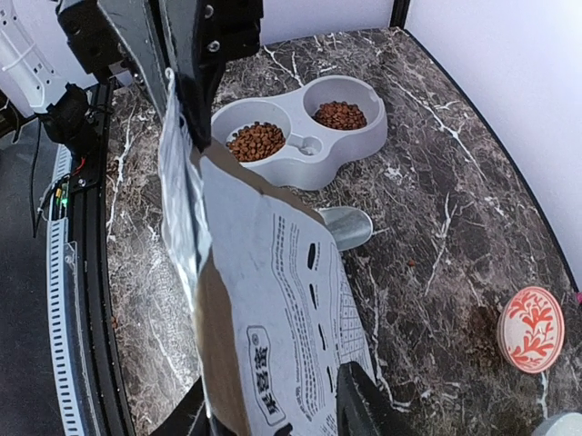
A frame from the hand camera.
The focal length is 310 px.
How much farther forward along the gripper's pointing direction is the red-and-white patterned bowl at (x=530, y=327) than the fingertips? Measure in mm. 167 mm.
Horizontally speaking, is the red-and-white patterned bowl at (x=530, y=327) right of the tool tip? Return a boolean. True
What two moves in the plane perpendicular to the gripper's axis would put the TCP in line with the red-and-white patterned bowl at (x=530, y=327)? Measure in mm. Right: 351 mm, down: 192 mm.
